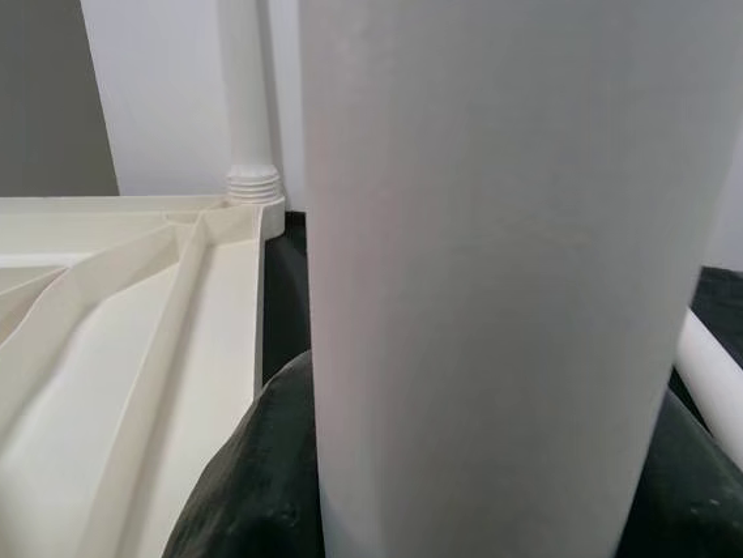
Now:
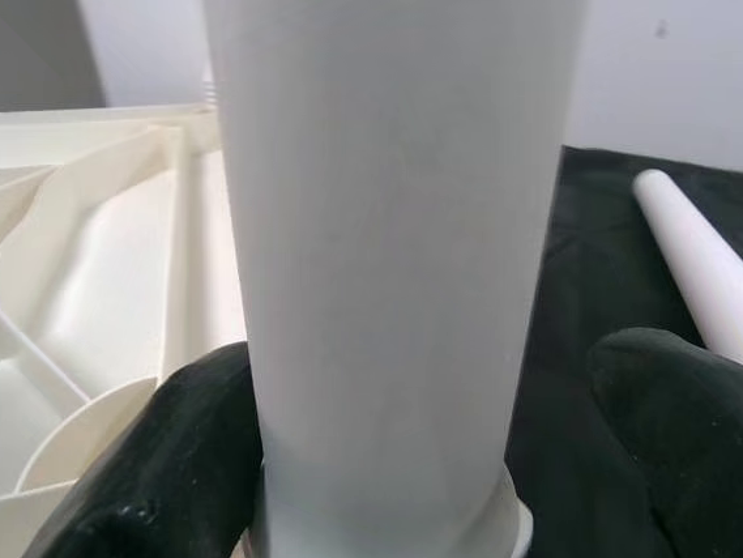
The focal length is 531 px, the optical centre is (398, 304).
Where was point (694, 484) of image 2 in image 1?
out of view
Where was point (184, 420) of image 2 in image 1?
on the gripper
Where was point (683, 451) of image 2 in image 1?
out of view
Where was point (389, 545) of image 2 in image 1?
out of view
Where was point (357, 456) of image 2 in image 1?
out of view
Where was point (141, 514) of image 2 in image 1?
on the gripper
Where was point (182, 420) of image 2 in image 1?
on the gripper
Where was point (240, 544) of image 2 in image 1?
out of view
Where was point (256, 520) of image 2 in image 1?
on the gripper
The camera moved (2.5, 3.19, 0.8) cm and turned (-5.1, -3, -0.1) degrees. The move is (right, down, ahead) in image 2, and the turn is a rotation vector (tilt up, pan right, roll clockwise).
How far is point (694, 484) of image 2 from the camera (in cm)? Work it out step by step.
Match in image 1: out of view, so can't triangulate
Estimated depth ≈ 6.9 cm
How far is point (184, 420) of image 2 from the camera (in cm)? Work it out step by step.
Match in image 1: it moves with the camera, so can't triangulate
Estimated depth ≈ 6.7 cm
